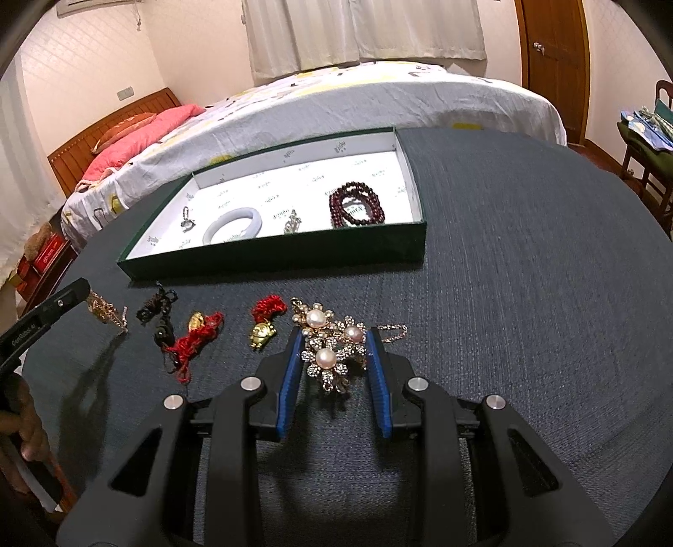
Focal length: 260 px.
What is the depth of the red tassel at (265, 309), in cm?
17.6
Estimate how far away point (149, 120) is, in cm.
104.9
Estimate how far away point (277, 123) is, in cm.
49.5
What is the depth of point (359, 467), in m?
0.099
